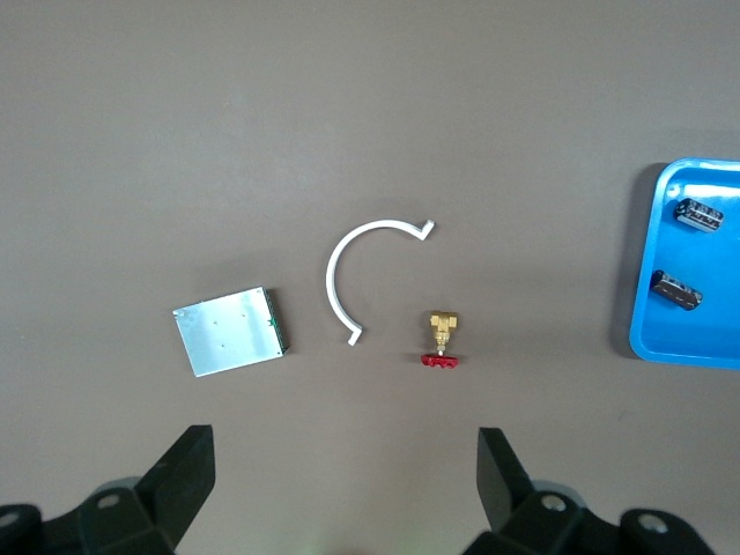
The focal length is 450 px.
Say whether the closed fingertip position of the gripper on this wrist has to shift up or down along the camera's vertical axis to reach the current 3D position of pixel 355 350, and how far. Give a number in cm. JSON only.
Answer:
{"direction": "down", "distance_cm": 3.5}

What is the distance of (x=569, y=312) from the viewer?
0.617 metres

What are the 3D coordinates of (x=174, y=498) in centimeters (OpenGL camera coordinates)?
(-5.5, -5.9, -12.2)

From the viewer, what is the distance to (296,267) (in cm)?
62.6

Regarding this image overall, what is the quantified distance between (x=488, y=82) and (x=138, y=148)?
47.8 centimetres

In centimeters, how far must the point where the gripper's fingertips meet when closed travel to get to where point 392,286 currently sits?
46.3

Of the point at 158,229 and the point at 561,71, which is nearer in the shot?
the point at 561,71

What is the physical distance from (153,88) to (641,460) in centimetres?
86.1

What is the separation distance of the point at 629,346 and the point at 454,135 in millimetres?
378

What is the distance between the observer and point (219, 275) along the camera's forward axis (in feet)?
2.076

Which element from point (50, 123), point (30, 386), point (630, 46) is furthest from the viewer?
point (30, 386)

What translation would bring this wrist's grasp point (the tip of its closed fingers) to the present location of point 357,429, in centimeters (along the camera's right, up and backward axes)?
(-1.3, -15.4, -49.5)

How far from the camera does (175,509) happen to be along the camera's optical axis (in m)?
0.122

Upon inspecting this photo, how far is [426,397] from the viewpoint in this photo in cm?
64.6

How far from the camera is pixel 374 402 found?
0.651 m

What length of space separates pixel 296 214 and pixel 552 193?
13.55 inches

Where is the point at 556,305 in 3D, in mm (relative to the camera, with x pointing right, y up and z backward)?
(252, -32, -617)

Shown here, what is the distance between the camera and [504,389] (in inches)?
25.14

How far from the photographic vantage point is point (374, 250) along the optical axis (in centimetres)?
61.6

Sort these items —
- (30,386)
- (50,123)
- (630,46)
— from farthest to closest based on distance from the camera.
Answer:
(30,386) > (50,123) > (630,46)

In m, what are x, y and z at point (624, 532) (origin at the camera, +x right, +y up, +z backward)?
(0.054, -0.054, -0.096)

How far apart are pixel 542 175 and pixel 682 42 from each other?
23.0 centimetres

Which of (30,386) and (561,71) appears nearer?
(561,71)

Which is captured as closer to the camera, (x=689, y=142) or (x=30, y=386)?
(x=689, y=142)

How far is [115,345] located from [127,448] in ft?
0.537

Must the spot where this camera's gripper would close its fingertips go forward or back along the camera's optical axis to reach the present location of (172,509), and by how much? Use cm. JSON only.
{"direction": "back", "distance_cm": 4.3}

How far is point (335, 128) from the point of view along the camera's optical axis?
594 mm
